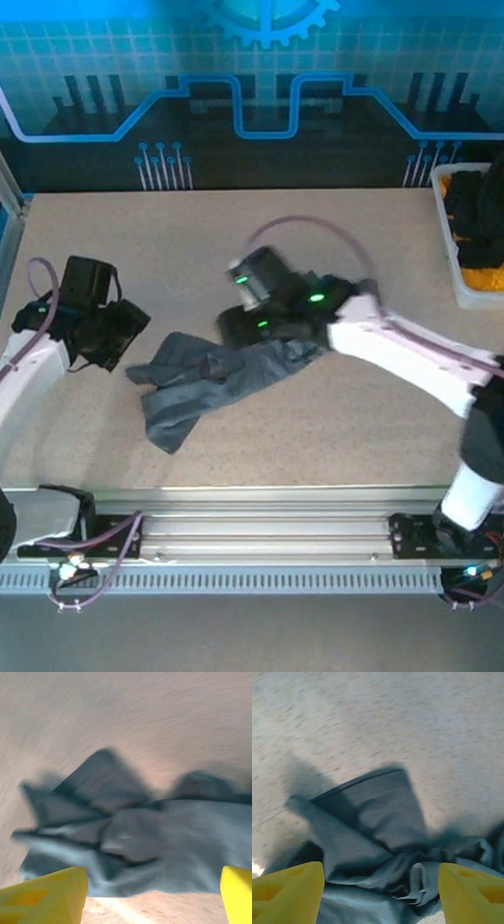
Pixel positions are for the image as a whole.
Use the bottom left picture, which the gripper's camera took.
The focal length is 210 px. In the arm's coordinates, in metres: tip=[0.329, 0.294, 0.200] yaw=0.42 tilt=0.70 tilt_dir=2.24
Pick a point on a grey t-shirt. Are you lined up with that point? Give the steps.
Grey t-shirt: pixel (191, 840)
Spot straight below the gripper: (179, 858)
Error right in the picture ≈ 0.014 m
Error up in the picture ≈ 0.019 m
Picture right, in the arm's axes = (cos(yaw), sin(yaw)) = (cos(0.42), sin(0.42)) = (0.913, 0.408)
Picture up, in the arm's axes = (-sin(yaw), cos(yaw)) = (-0.408, 0.913)
Move = error right × picture right + error up × picture up = 0.014 × (0.913, 0.408) + 0.019 × (-0.408, 0.913) = (0.005, 0.023) m
New position = tip + move = (0.329, 0.294) + (0.005, 0.023) = (0.334, 0.317) m
Distance to move = √(0.005² + 0.023²) = 0.024 m
Lined up (within 0.02 m)? 0.024 ≥ 0.02, so no
